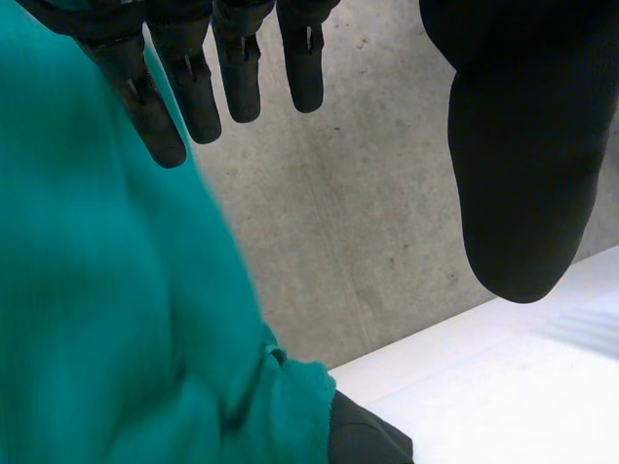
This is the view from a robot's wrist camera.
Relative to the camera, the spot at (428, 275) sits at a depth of 0.762m.
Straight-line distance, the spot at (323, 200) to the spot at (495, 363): 0.389m.
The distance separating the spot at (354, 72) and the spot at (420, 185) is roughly 0.256m.
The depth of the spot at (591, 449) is 0.337m.
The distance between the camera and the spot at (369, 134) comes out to 0.743m.
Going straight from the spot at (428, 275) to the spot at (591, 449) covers 0.438m.
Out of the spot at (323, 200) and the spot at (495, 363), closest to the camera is the spot at (495, 363).
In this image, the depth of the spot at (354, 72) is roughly 0.739m.
